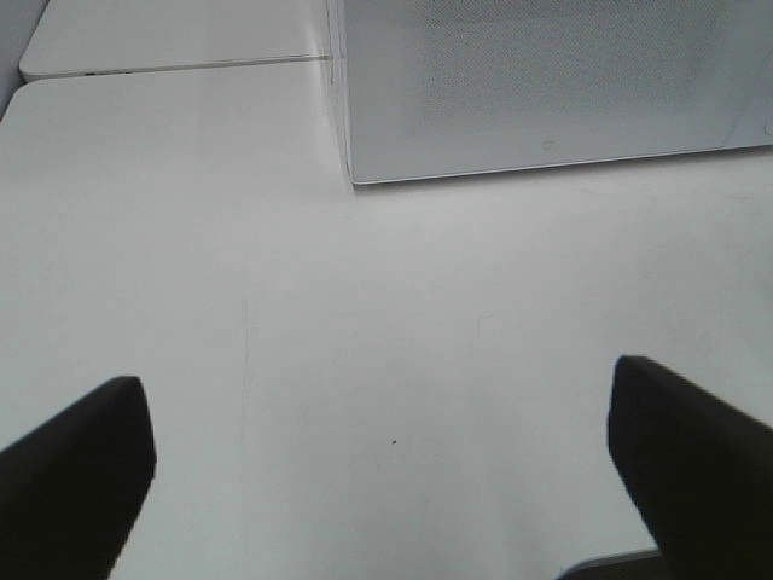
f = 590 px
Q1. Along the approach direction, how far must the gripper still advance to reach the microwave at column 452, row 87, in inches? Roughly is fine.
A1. roughly 15 inches

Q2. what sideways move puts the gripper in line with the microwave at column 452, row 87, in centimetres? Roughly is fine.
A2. right 6 centimetres

